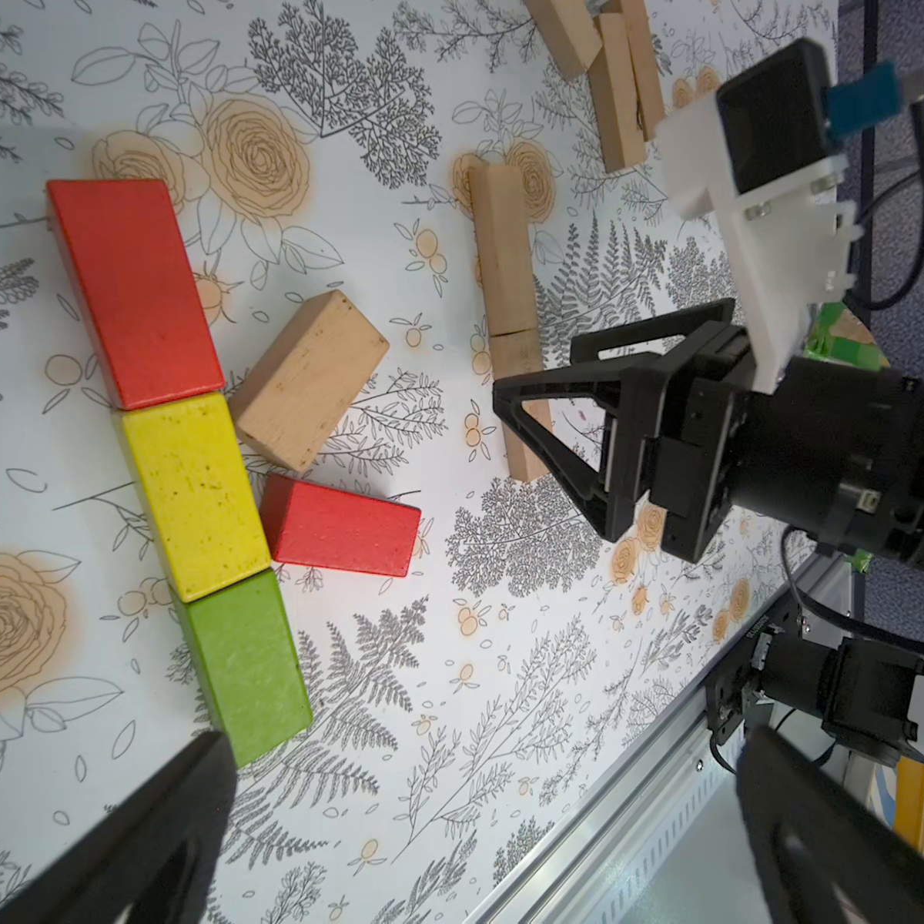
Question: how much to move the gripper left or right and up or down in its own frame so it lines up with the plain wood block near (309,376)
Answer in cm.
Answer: 6.0 cm to the left, 2.9 cm up

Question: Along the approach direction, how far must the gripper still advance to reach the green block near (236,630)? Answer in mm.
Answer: ~71 mm

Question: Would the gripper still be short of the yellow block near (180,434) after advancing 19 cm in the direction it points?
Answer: no

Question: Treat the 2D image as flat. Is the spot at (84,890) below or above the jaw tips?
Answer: below

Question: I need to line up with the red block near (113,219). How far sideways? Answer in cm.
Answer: 10.3 cm to the left

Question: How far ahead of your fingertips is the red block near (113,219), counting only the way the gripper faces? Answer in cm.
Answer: ~9.7 cm

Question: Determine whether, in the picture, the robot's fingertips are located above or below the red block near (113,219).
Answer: below

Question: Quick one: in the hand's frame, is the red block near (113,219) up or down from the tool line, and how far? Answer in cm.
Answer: 7.8 cm up

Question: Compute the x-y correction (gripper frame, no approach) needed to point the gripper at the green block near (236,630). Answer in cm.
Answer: 8.2 cm to the left, 4.1 cm down

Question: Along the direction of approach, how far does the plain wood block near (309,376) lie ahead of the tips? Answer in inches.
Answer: ~4.6 in

